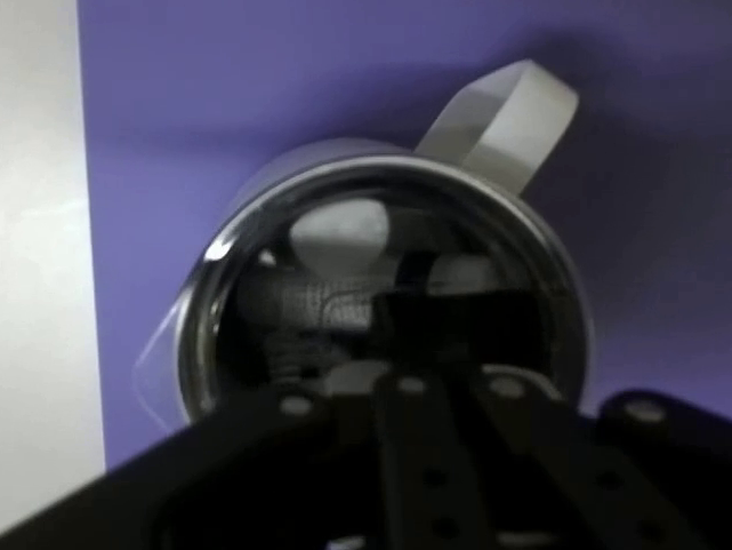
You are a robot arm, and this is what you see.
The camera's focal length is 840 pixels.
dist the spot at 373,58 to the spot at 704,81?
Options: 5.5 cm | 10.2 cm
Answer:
10.2 cm
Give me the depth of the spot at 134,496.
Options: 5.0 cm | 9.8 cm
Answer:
9.8 cm
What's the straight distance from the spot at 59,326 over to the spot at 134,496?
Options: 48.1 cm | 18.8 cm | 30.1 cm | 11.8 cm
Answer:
18.8 cm
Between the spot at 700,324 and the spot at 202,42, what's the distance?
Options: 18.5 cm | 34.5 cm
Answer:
18.5 cm
